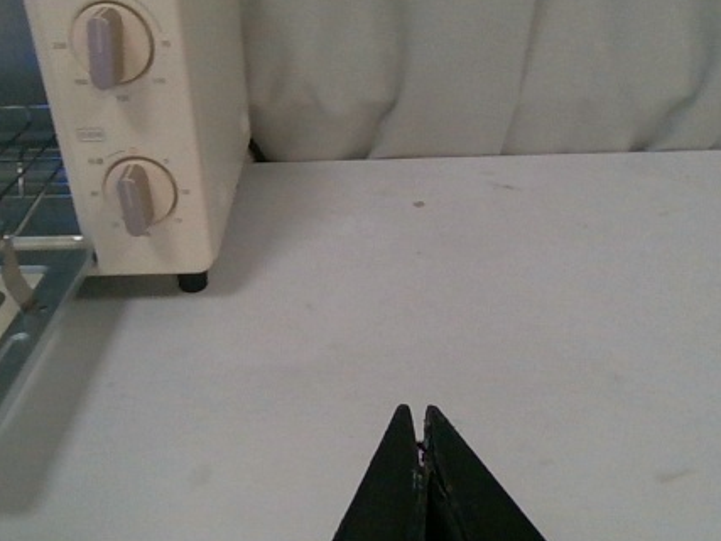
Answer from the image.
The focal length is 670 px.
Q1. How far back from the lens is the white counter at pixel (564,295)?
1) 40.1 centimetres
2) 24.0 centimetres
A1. 1

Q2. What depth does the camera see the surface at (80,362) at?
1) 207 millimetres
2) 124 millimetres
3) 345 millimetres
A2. 3

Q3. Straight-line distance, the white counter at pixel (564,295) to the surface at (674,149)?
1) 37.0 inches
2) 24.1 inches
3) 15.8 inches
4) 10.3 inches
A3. 4

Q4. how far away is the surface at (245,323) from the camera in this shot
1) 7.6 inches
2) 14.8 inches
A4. 2

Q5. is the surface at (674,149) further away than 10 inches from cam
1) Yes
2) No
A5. 1

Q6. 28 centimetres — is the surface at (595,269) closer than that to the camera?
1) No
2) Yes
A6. 1

